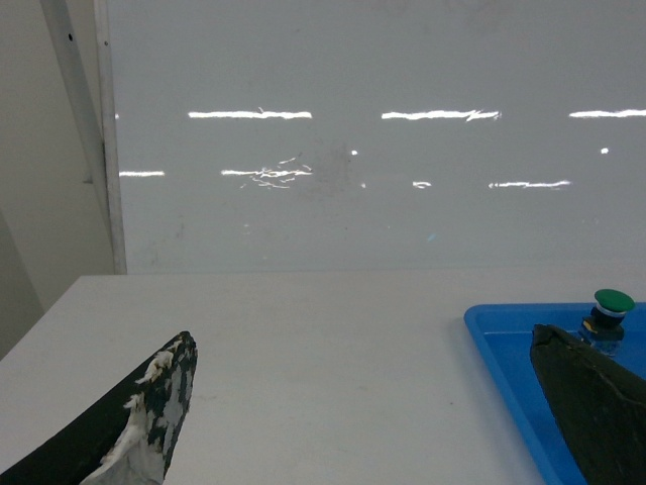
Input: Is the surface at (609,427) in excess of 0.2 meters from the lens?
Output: no
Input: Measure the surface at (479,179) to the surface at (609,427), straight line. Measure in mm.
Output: 624
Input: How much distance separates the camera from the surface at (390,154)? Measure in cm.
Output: 63.8
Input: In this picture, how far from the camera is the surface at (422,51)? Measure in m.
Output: 0.614
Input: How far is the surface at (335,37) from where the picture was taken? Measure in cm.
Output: 60.6
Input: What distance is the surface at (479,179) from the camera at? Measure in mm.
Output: 655
